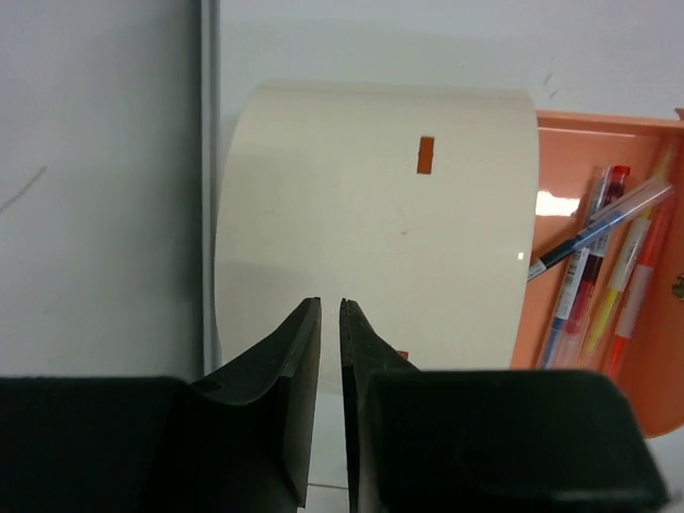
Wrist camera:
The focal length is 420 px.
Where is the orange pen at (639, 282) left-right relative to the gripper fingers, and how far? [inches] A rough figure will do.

8 in to the right

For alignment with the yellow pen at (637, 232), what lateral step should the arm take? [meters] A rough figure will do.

0.19 m to the right

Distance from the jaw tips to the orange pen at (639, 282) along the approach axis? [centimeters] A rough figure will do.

7 cm

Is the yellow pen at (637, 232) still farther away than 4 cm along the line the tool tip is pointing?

Yes

